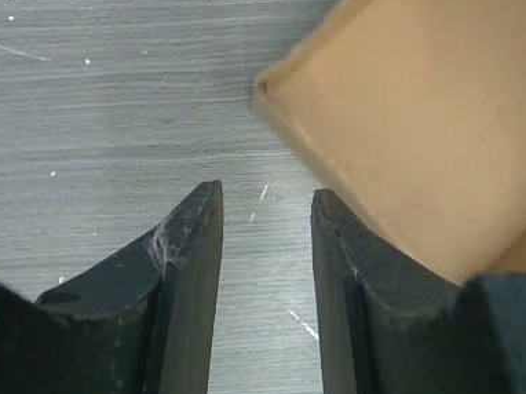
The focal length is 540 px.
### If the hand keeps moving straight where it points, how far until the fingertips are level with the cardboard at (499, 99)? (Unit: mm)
153 millimetres.

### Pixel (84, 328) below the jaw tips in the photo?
Yes.

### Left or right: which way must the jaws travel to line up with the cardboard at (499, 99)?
Right.

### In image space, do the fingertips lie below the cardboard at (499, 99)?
Yes.

